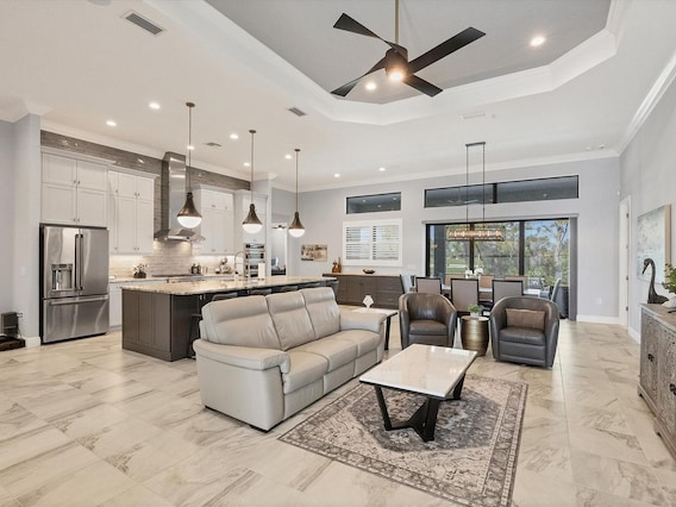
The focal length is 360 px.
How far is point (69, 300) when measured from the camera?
18.6ft

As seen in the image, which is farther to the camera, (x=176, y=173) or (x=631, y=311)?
(x=176, y=173)

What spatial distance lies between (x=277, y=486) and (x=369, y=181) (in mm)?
8430

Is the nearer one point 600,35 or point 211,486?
point 211,486

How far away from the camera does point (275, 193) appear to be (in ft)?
33.7

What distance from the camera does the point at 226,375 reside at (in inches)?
116

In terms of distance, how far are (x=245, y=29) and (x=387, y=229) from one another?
253 inches

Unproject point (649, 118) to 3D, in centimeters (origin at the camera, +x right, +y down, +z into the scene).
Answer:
(429, -186, 485)

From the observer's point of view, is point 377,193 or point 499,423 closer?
point 499,423

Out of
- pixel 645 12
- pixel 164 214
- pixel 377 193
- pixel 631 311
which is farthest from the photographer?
pixel 377 193

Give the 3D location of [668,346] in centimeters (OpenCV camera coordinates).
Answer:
(242, 69, 258)

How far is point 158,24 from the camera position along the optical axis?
3.26 metres

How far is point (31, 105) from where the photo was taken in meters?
5.15

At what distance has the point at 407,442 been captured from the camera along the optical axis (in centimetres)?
262

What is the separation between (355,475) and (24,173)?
6.27m

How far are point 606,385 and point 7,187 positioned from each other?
846 centimetres

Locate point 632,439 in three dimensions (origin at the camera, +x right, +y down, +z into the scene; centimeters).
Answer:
(222, 140, 266)

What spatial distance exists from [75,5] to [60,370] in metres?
3.83

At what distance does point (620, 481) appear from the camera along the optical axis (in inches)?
85.9

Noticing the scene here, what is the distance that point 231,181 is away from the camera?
359 inches

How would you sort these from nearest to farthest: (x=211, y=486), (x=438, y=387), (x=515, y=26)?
(x=211, y=486), (x=438, y=387), (x=515, y=26)

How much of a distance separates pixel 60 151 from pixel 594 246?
9.75m

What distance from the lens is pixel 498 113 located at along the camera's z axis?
5.17 metres
